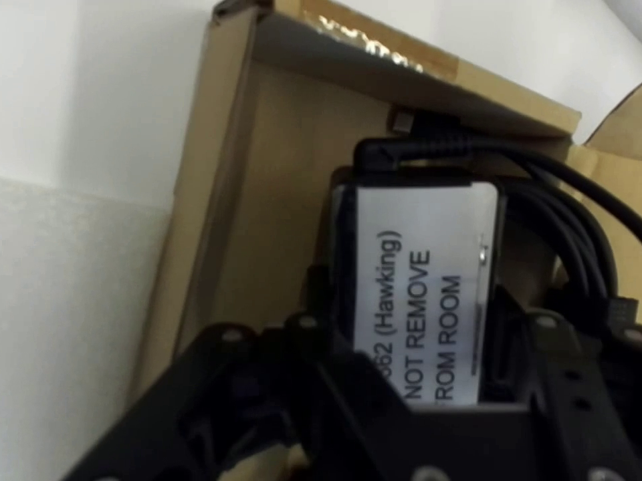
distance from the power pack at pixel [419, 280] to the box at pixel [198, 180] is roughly 7.0cm
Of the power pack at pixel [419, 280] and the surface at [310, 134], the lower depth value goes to the power pack at pixel [419, 280].
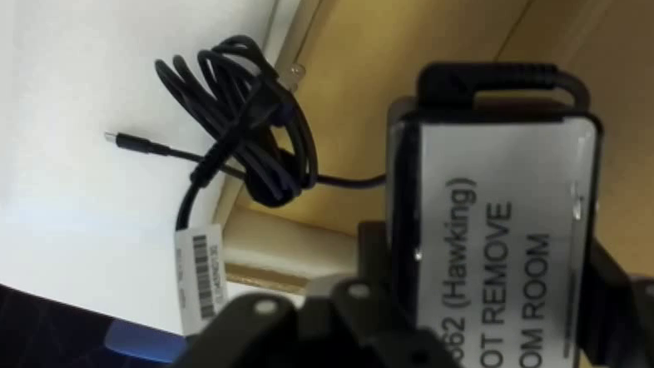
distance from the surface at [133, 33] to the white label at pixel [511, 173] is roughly 23.7cm
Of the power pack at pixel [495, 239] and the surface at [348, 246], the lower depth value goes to the power pack at pixel [495, 239].
